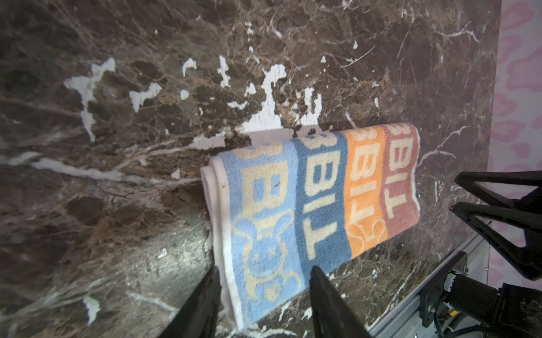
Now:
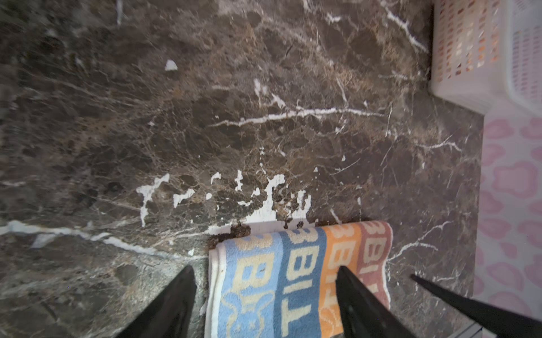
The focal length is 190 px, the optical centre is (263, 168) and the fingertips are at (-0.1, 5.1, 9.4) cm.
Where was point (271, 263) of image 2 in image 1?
[285, 174]
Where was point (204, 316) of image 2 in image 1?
[212, 251]
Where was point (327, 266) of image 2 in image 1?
[350, 177]
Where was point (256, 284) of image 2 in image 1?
[272, 205]
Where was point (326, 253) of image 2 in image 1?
[348, 160]
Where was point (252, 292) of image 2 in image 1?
[268, 214]
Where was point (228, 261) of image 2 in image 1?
[229, 172]
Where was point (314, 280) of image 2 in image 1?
[336, 195]
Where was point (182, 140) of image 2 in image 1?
[121, 3]
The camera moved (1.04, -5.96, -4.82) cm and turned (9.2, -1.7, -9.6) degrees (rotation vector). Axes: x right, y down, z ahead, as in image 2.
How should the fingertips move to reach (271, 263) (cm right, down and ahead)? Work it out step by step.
In image 1: (285, 174)
Lens distortion: small, but non-square pixels can throw off triangulation
Depth ≈ 19.5 cm
Right of the camera ≈ 0.8 cm
Down from the camera ≈ 9.1 cm
Offset = (right, down, depth) - fingertips = (0.8, 9.1, 19.5) - (-0.1, 5.1, 9.4) = (0.9, 4.0, 10.1) cm
If I closed now, would that point be between the fingertips? no
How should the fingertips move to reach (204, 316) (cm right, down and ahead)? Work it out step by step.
In image 1: (212, 251)
Lens distortion: small, but non-square pixels can throw off triangulation
Depth ≈ 19.0 cm
Right of the camera ≈ -5.9 cm
Down from the camera ≈ 13.9 cm
Offset = (right, down, depth) - fingertips = (-5.9, 13.9, 19.0) - (-0.1, 5.1, 9.4) = (-5.8, 8.8, 9.6) cm
If I closed now, would that point be between the fingertips? no
